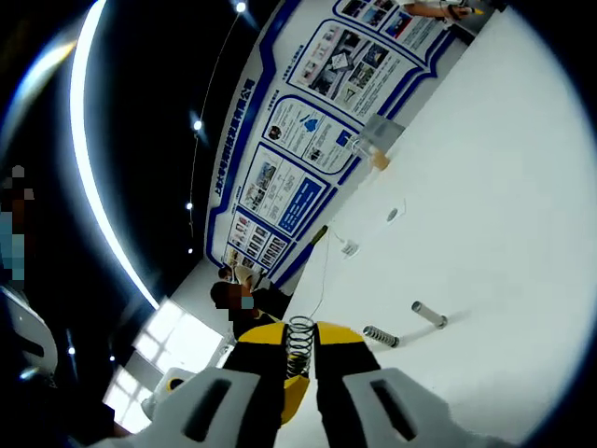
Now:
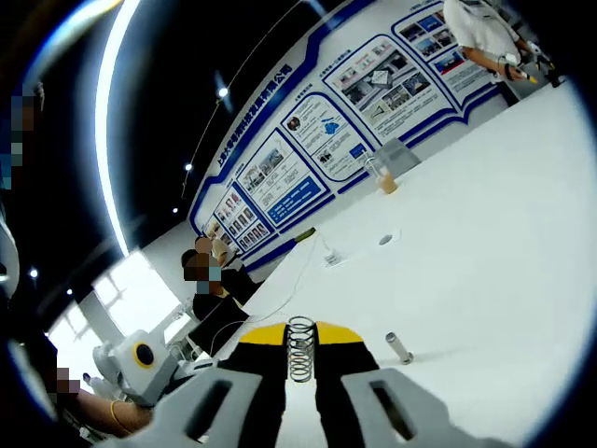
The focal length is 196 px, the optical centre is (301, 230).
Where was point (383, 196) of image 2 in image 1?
[379, 173]
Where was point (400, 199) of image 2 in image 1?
[395, 171]
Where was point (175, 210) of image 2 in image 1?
[190, 250]
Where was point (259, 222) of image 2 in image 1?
[274, 236]
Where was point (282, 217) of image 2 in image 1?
[293, 224]
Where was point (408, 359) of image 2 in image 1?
[442, 323]
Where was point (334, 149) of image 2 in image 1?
[321, 144]
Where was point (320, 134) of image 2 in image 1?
[303, 134]
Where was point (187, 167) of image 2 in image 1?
[189, 206]
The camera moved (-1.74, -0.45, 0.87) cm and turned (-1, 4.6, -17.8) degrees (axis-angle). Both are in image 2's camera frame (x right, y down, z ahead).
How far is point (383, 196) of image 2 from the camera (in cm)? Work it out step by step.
Same point in image 1: (379, 173)
Lens distortion: too large to triangulate
Depth by eye ≈ 81.7 cm
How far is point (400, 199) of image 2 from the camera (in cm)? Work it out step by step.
Same point in image 1: (395, 171)
Lens distortion: too large to triangulate
Depth by eye ≈ 63.9 cm
